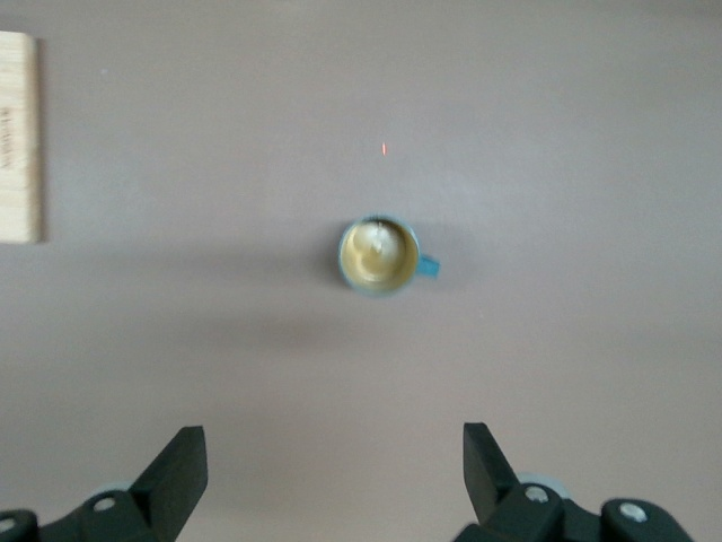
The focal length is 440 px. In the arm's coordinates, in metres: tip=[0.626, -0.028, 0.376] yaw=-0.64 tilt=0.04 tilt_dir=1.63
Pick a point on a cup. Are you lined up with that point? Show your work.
Cup: pixel (379, 254)
Where the gripper would land: (359, 294)
Offset right in the picture ~ 0.025 m
Offset up in the picture ~ 0.049 m
Picture right, in the arm's axes = (cos(yaw), sin(yaw)) = (cos(-0.64), sin(-0.64)) = (0.802, -0.597)
Picture up, in the arm's axes = (-sin(yaw), cos(yaw)) = (0.597, 0.802)
Move = offset right * picture right + offset up * picture up = 0.025 * (0.802, -0.597) + 0.049 * (0.597, 0.802) = (0.049, 0.024) m
New position = tip + move = (0.626, -0.028) + (0.049, 0.024) = (0.675, -0.004) m
Distance to move = sqrt(0.049**2 + 0.024**2) = 0.055 m
Lined up (within 0.02 m)? 0.055 >= 0.02, so no
